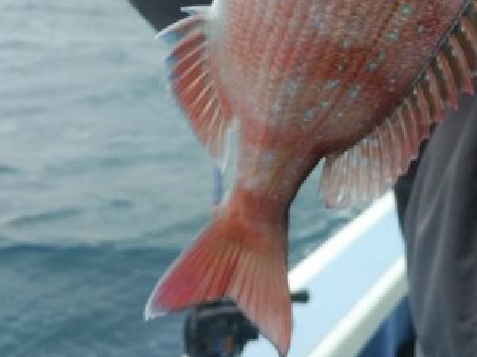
**Which is nearer to us in this shot, the dorsal fin near [449, 66] or the black rod holder?**
the dorsal fin

**Let me know whether the tail fin near [233, 274] exceeds 10cm in width.**
no

**What's the range from the camera to the tail fin near [233, 274], in centimetres?**
67.2cm

